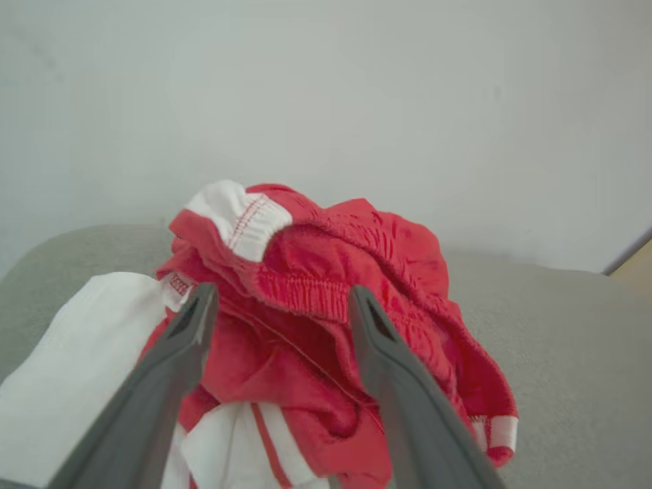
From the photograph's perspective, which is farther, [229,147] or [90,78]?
[229,147]

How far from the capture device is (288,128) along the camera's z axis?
1.278ft

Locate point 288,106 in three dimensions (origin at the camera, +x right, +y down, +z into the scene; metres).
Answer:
(-0.042, -0.152, 0.374)

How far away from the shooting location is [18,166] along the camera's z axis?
308 millimetres

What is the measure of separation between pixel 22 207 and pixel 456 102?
0.527 metres

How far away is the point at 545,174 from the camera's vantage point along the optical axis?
1.878 feet

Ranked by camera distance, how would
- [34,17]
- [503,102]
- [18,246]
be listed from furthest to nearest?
[503,102] → [18,246] → [34,17]

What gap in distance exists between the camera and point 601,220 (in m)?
0.720

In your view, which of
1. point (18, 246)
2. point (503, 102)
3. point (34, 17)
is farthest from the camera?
point (503, 102)

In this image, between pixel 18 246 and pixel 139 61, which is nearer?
pixel 139 61

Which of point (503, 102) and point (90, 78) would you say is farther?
point (503, 102)

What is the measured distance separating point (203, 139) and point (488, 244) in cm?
52.5

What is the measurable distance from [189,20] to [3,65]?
0.559 ft

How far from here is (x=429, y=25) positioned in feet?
1.223

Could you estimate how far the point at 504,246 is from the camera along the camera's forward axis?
0.653m

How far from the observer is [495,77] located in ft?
1.430

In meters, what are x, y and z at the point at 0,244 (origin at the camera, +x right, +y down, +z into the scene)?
(-0.391, -0.002, 0.346)

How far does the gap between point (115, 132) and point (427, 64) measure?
1.142 feet

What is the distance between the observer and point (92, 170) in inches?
13.34

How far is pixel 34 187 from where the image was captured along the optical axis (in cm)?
32.6

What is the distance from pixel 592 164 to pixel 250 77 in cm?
57.7

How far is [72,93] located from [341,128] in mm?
283

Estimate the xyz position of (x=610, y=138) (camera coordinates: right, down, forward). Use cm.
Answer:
(44.9, -16.8, 57.1)
